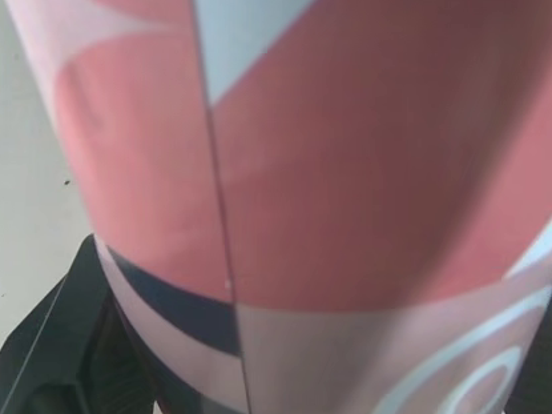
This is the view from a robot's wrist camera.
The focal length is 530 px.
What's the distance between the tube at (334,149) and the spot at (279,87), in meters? About 0.007 meters.
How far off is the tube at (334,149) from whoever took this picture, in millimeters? That's 45 millimeters.
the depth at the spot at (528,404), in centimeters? 6.8 centimeters, roughly.
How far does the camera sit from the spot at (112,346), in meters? Roughly 0.063 meters.
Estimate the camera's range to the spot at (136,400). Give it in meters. It's about 0.068 meters away.
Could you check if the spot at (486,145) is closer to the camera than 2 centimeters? nope
